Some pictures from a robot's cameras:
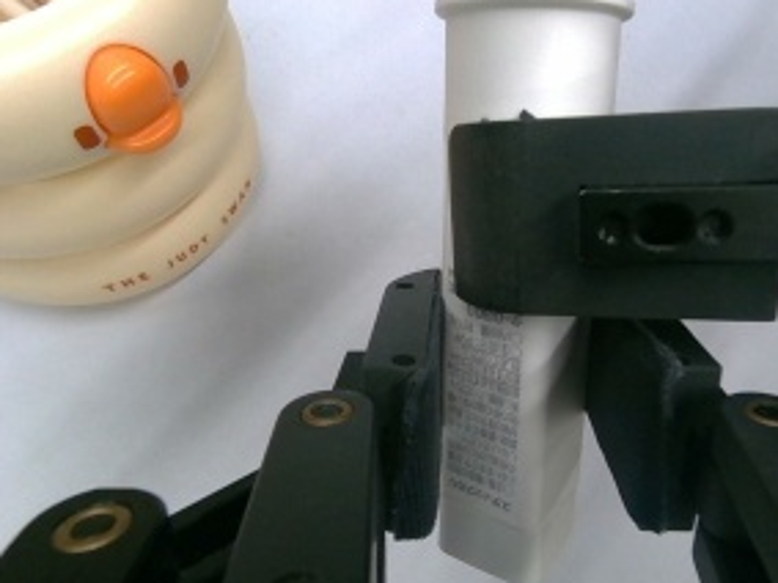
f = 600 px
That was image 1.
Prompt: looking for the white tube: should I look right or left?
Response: right

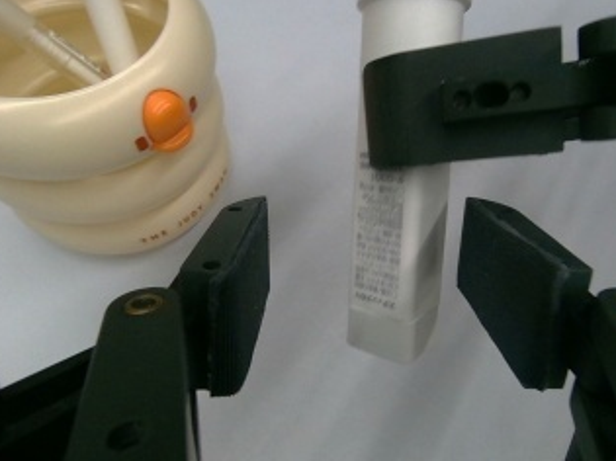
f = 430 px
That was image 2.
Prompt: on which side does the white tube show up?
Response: left

